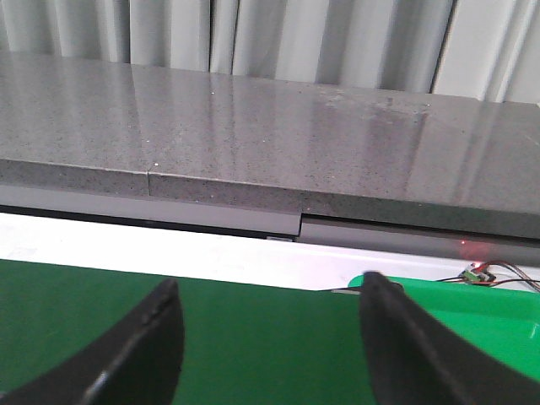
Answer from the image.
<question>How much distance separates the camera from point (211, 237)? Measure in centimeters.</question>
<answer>Roughly 62 centimeters.</answer>
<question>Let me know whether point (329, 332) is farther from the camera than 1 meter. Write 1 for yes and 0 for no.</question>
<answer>0</answer>
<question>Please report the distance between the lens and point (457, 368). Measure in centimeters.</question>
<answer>The camera is 7 centimeters from point (457, 368).</answer>
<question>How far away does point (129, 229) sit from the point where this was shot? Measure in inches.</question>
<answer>24 inches.</answer>
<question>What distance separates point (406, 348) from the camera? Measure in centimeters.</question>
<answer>8 centimeters.</answer>
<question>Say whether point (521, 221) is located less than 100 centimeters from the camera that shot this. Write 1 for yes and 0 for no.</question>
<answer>1</answer>
